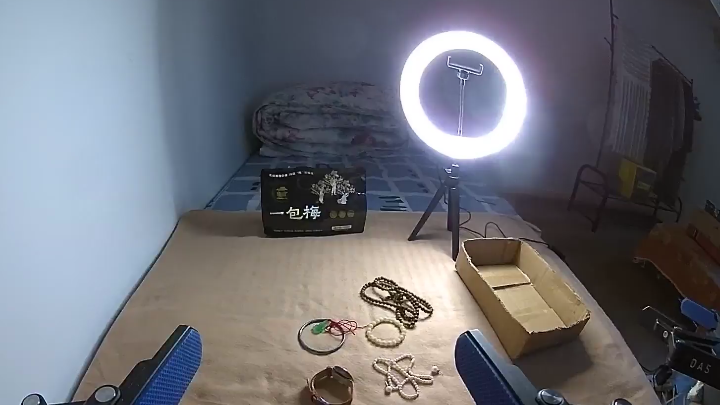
[request] Looking at the picture, what's the actual width of the black snack bag? Round it. Tell me briefly.
[reply] My estimate is 15cm.
[request] Compare the folded floral quilt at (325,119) with the black snack bag: which one is closer to the camera? Tell me briefly.
[reply] The black snack bag is nearer.
[request] How far is the black snack bag at (313,202) away from the small tripod at (455,211)? Round it. Tell me briefly.
[reply] About 31cm, straight-line.
[request] Which has more distance from the camera: the small tripod or the brown-strapped watch? Tell me briefly.
[reply] That's the small tripod.
[request] Estimate the camera's range to the tan blanket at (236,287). Round it. Tell me briefly.
[reply] About 54cm.
[request] What's the biggest dimension of the black snack bag? Round it. Tell me briefly.
[reply] I'd guess 24cm.
